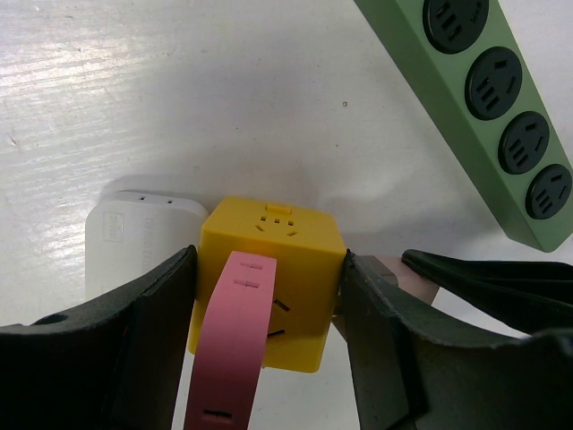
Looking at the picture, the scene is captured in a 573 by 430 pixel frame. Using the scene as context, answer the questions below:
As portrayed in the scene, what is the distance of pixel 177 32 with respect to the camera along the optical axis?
0.158m

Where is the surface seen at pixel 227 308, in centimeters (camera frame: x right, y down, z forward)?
(-1.5, 2.4, 9.3)

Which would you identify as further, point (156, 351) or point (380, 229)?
point (380, 229)

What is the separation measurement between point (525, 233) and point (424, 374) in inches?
9.03

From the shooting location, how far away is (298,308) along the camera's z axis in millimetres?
139

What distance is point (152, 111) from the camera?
0.543ft

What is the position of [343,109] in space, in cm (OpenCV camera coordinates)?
(3.2, -6.0, 19.5)

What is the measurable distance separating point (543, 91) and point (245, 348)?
26.4 centimetres

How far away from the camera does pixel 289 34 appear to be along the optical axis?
0.173 m

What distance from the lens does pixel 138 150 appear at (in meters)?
0.169

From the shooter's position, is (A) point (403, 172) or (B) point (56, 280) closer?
(B) point (56, 280)

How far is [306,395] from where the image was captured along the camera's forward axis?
10.07 inches

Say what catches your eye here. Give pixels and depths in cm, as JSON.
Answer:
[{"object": "yellow cube socket", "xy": [274, 237], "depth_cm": 13.4}, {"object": "green power strip", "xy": [501, 107], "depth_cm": 18.9}, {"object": "white adapter block", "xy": [125, 237], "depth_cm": 16.0}, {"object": "pink strip", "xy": [232, 340], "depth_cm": 8.7}]

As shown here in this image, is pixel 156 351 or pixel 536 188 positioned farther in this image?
pixel 536 188

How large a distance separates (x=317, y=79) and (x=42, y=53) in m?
0.125

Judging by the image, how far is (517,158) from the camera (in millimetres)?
204

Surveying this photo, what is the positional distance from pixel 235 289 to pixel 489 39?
0.586ft

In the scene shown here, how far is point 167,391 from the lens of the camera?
0.109 metres
